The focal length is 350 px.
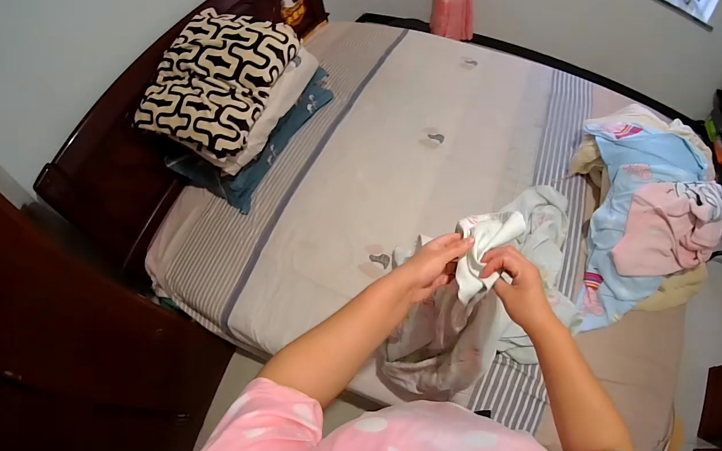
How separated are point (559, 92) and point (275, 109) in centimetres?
137.3

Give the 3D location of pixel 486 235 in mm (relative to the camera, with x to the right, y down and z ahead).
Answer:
(190, 15, 510)

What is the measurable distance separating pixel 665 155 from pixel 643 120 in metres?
0.23

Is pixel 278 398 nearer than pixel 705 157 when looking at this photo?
Yes

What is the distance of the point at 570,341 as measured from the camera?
14.82 inches

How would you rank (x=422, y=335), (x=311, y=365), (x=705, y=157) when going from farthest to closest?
(x=705, y=157) → (x=422, y=335) → (x=311, y=365)

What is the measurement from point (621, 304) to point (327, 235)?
1074 millimetres

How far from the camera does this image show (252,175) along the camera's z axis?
1404 millimetres

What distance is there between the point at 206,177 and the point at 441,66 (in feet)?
4.15

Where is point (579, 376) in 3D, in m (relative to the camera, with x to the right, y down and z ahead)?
(0.263, 0.192, 0.346)

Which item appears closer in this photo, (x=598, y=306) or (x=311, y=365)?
(x=311, y=365)

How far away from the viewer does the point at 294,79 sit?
129.3 centimetres

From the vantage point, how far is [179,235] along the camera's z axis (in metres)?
1.38

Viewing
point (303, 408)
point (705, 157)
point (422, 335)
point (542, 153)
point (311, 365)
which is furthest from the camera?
point (542, 153)

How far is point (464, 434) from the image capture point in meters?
0.31

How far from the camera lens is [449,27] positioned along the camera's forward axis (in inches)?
83.95

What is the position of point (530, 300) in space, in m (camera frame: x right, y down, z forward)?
(0.219, 0.099, 0.416)

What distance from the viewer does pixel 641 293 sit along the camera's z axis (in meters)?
0.92

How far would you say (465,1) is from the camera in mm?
2031

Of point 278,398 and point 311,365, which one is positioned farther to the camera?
point 311,365

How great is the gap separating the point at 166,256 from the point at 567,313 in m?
1.53

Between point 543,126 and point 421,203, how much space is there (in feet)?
2.27

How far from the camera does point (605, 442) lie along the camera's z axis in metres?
0.30
